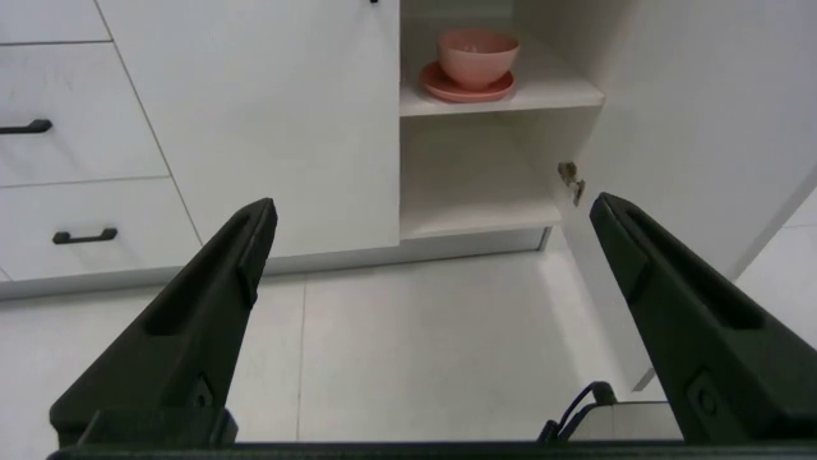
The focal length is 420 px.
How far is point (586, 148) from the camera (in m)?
0.782
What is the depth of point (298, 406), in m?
0.699
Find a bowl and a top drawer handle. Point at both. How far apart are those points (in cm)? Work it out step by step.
Bowl: at (489, 63), depth ≈ 66.7 cm
Top drawer handle: at (41, 125), depth ≈ 59.1 cm
Gap across the image ≈ 66.4 cm
Depth gap = 66.7 - 59.1 = 7.6 cm
Distance = √(gap across the image² + depth gap²) = √(66.4² + 7.6²) = 66.8 cm
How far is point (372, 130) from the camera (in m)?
0.664
